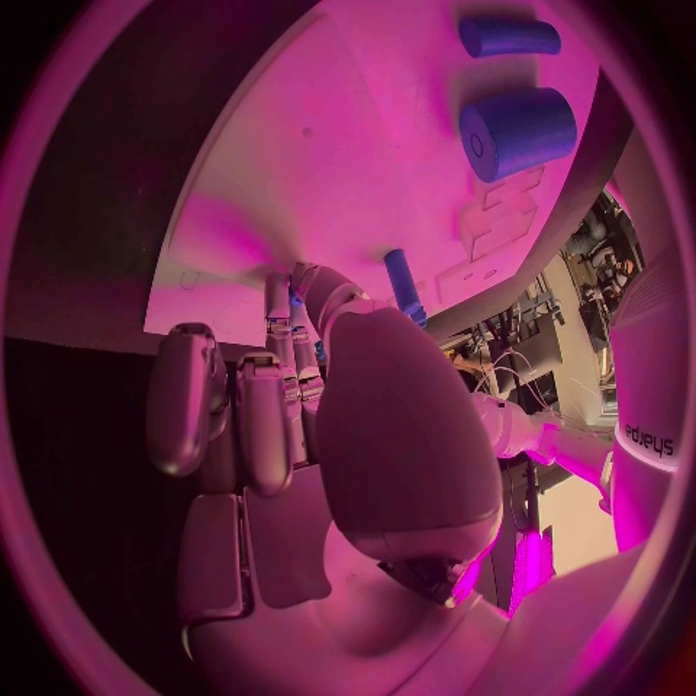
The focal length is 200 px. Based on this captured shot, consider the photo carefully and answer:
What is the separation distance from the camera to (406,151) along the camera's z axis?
0.079 metres

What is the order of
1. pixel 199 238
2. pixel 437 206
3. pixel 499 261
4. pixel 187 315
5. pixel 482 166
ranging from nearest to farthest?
pixel 482 166 < pixel 199 238 < pixel 437 206 < pixel 187 315 < pixel 499 261

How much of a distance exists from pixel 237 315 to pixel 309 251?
0.094 m

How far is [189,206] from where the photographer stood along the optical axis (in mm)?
68

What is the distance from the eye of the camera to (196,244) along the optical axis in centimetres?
8.8

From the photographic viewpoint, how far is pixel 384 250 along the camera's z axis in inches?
5.89

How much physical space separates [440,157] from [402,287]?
0.071m

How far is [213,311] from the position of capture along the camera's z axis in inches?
5.96

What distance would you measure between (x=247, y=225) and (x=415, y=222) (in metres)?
0.114

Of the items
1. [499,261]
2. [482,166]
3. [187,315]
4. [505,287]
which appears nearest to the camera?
[482,166]

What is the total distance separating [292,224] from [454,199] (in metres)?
0.114

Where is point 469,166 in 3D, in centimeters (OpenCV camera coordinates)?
(7.9, -9.1, 8.7)

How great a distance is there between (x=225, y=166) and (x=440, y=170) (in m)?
0.115

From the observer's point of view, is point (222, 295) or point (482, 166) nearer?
point (482, 166)

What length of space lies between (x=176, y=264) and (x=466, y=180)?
197 millimetres

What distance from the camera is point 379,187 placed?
0.097 m

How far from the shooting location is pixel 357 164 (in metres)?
0.082

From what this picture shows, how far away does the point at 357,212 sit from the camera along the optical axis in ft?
0.360

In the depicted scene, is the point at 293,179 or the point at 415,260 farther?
the point at 415,260

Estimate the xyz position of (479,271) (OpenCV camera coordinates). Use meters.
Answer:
(0.176, -0.078, 0.208)

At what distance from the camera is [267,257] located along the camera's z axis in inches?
4.72

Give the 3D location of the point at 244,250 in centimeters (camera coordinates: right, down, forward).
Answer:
(-6.1, -4.9, 10.7)

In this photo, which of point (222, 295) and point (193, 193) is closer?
point (193, 193)
